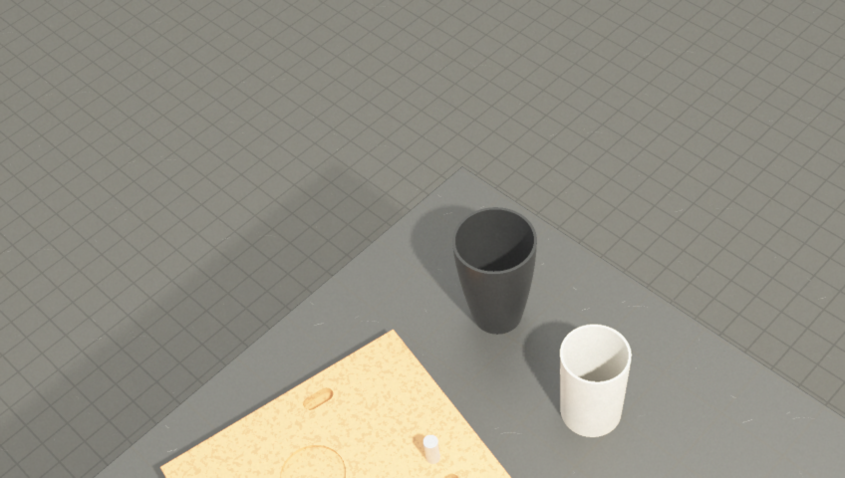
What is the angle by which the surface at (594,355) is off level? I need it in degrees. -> 89 deg
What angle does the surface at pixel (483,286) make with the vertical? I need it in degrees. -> 4 deg
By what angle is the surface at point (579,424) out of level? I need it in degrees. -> 88 deg
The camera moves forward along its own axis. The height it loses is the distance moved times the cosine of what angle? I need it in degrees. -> 38 deg
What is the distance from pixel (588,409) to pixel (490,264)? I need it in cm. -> 15.4 centimeters
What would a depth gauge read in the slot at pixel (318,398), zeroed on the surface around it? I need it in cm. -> 0.8 centimeters
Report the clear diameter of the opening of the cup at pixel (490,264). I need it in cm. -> 5.9 centimeters
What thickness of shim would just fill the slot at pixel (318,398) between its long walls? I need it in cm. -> 1.2 centimeters
